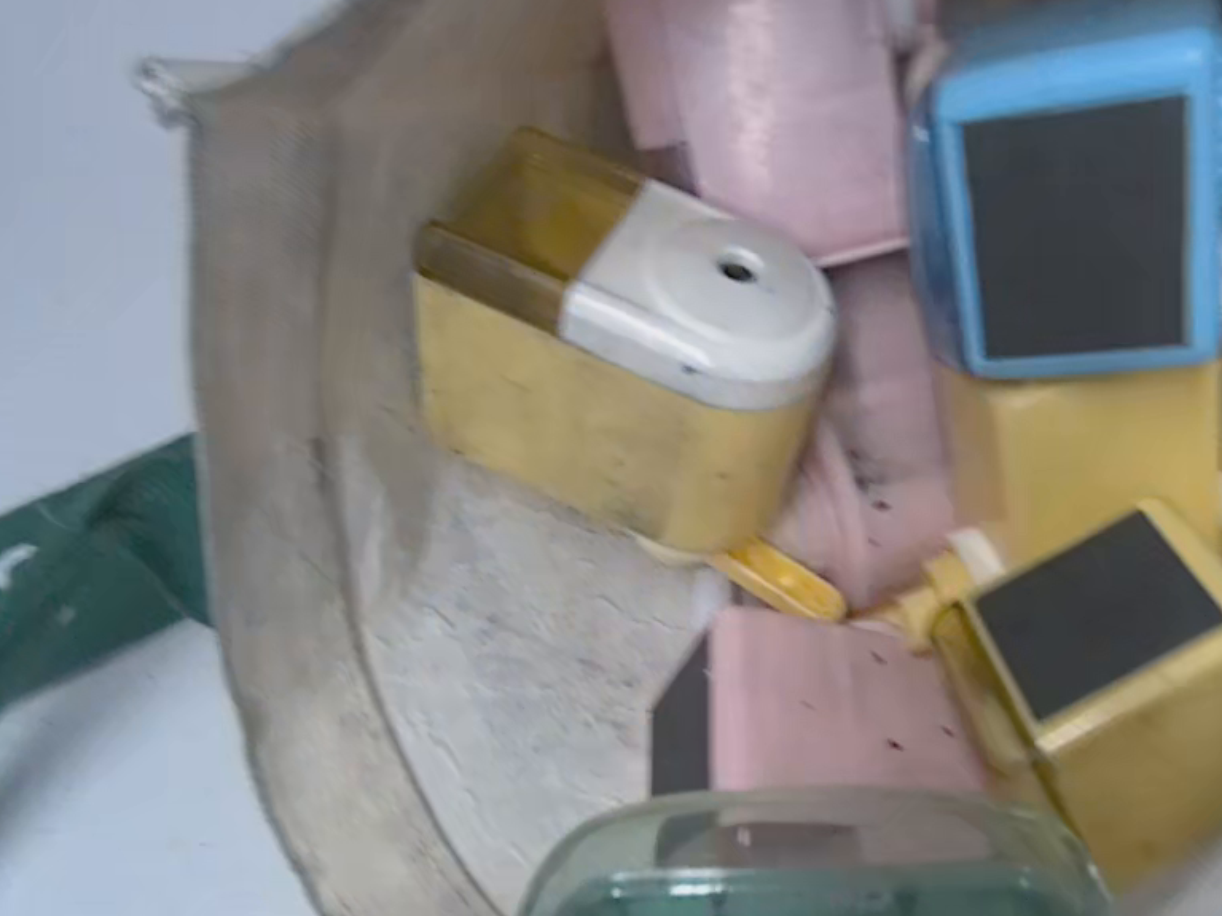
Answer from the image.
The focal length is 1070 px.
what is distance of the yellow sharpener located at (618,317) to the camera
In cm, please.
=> 20.6
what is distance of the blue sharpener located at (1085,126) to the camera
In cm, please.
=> 18.6
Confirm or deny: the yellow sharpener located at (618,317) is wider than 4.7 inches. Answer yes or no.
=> no
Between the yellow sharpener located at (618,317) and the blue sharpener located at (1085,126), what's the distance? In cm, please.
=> 8.9
